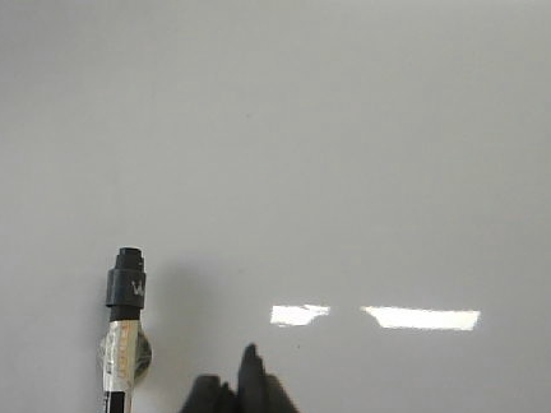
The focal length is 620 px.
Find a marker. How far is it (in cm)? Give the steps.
Location: (126, 277)
Endpoints: (102, 366), (134, 369)
Size in the image = √((134 − 102)² + (369 − 366)²) = 32 px
Actual size ≈ 1.8 cm
Depth = focal length × actual size ÷ size in the image = 620 × 1.8 ÷ 32 = 34.9 cm
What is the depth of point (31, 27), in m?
0.395
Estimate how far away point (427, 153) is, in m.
0.390
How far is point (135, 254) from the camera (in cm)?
35.6
